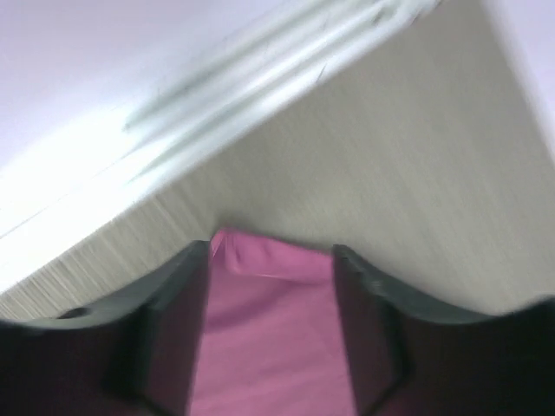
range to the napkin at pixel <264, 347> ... 29.2 centimetres
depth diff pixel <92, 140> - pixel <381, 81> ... -4.7 centimetres
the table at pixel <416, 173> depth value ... 31.2 centimetres
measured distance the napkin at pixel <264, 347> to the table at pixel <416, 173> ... 20.7 centimetres
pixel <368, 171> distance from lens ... 30.1 centimetres
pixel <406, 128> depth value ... 30.6 centimetres
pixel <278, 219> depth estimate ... 28.6 centimetres
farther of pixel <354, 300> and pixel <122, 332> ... pixel <354, 300>
